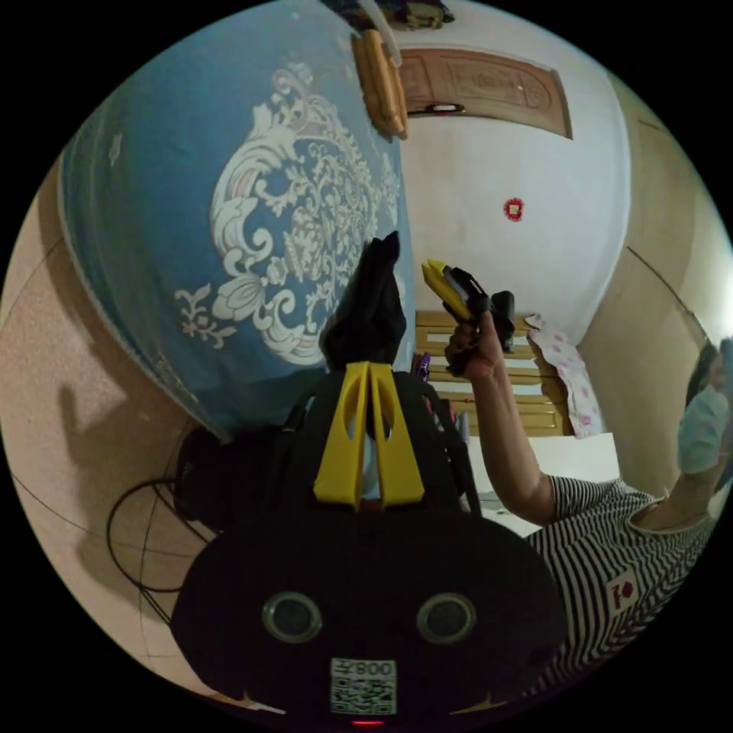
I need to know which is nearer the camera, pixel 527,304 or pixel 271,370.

pixel 271,370

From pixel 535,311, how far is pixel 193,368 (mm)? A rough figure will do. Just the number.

3562

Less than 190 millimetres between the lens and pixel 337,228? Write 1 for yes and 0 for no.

0

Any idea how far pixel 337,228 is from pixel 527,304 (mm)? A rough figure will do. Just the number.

3228

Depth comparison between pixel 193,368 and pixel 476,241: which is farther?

pixel 476,241

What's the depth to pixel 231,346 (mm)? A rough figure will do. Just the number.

153

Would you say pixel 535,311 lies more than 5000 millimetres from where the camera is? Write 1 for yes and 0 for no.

0

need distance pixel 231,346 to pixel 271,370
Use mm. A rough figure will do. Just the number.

41

